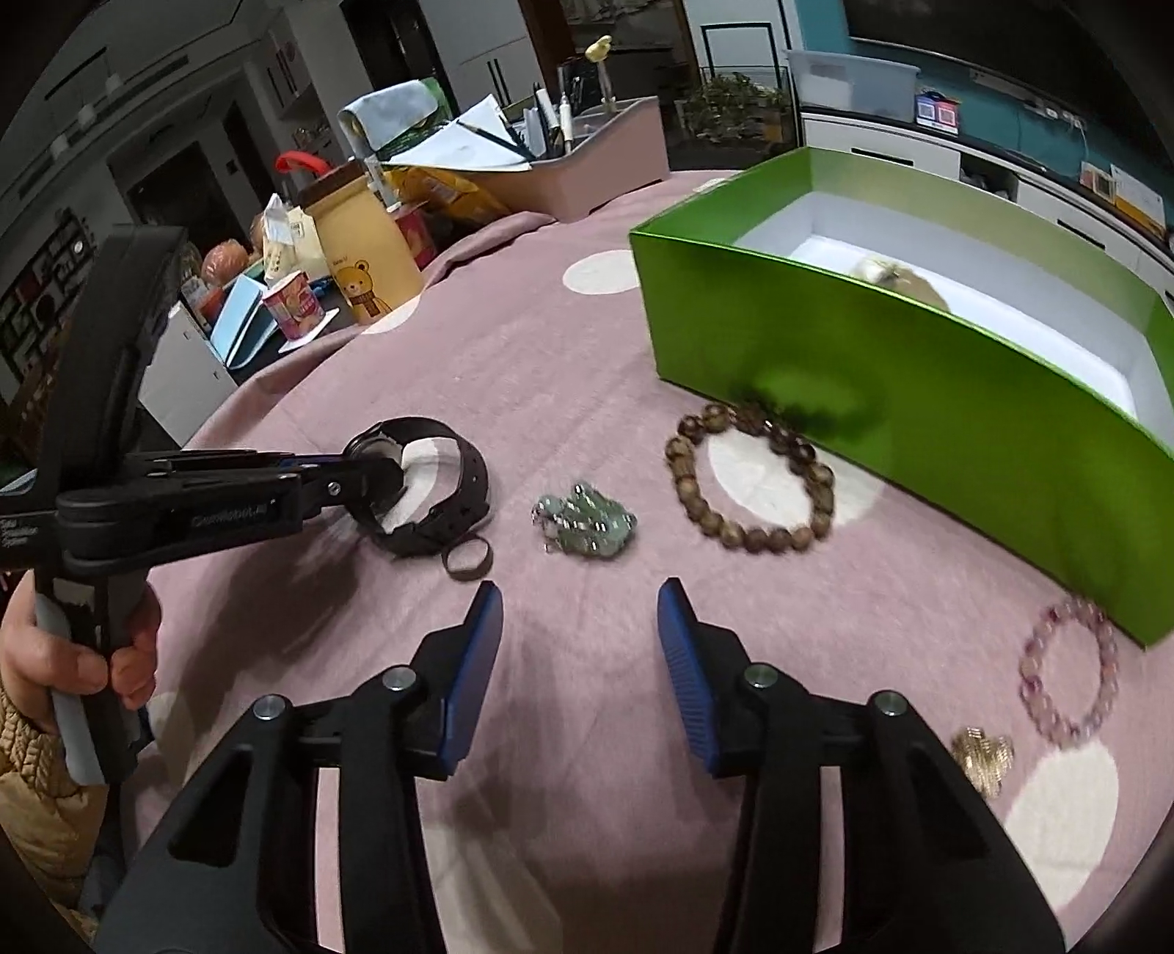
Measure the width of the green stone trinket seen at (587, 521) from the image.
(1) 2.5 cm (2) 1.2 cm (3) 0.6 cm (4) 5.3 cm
1
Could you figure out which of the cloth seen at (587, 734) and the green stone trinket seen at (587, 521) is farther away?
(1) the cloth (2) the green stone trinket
2
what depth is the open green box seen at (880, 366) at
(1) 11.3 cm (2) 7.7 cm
1
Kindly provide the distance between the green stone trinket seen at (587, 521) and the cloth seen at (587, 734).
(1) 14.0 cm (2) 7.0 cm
2
